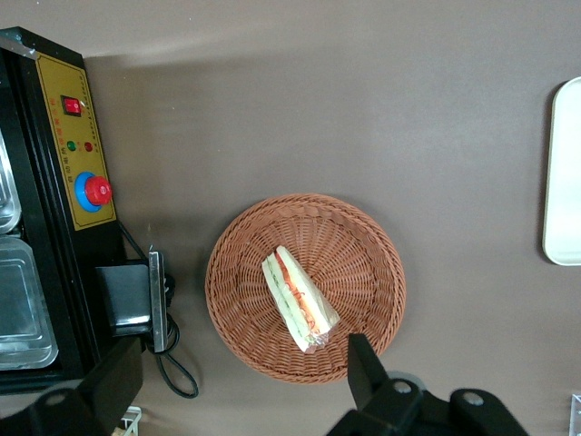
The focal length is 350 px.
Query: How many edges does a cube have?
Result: A cube has 12 edges.
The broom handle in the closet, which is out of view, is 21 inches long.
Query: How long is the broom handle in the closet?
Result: The broom handle is 21 inches long.
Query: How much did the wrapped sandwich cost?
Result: The photo doesn't show a price, so I can't tell what the sandwich cost.
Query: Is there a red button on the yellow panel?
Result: Yes, there is a red button on the yellow panel.
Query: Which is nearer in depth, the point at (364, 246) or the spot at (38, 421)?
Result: the spot at (38, 421)
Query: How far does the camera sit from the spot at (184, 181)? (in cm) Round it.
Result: ~56 centimetres
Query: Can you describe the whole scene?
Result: A wrapped sandwich sits in a round woven basket on a plain grey surface. On the left is a black machine with a yellow control panel and clear plastic containers in front of it, and a white tray is partly visible on the right. Dark gripper parts reach in from the bottom edge.
